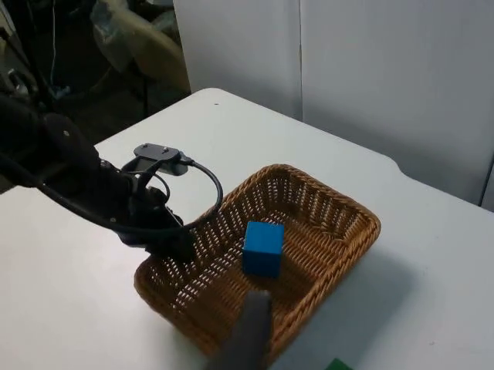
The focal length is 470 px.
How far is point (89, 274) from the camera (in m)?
0.693
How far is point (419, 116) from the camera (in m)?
0.810
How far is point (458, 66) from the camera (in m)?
0.711
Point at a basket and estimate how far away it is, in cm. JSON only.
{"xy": [340, 223], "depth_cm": 68.0}
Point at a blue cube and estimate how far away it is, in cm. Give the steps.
Pixel: (264, 247)
Edges: (259, 276), (265, 222)
Size in pixels = √((265 - 259)² + (276 - 222)²) = 54 px
Physical size ≈ 7.4 cm
Depth = focal length · physical size / size in pixels = 470 · 7.4 / 54 = 64.4 cm
